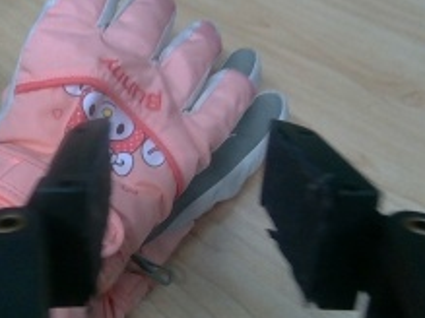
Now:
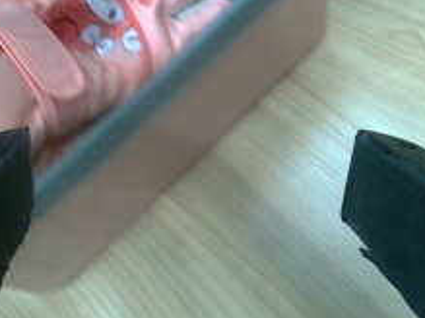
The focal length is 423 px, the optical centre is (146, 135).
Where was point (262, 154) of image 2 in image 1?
out of view
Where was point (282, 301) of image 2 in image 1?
out of view
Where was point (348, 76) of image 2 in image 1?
out of view
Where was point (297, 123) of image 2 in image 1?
out of view
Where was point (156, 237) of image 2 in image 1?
out of view
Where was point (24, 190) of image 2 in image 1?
on the gripper
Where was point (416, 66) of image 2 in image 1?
out of view
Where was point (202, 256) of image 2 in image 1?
out of view
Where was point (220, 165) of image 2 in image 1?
out of view
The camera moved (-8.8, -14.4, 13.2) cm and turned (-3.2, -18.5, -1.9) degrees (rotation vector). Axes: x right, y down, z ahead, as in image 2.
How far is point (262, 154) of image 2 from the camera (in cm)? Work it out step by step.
In image 1: out of view, so can't triangulate
Depth by eye ≈ 23.2 cm
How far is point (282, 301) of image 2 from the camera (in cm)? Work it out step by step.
In image 1: out of view, so can't triangulate
Depth by eye ≈ 19.2 cm
